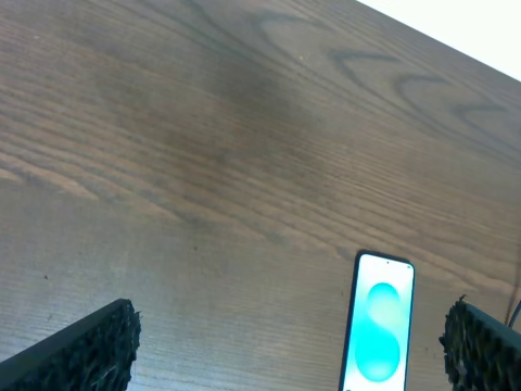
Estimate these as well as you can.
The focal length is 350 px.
How far does the hand have to reach forward to get level with the phone? Answer: 20.3 cm
image from the wrist: is it up or down to get on the phone Answer: down
Find the left/right offset of the phone relative to the tips of the gripper. Answer: right by 8.9 cm
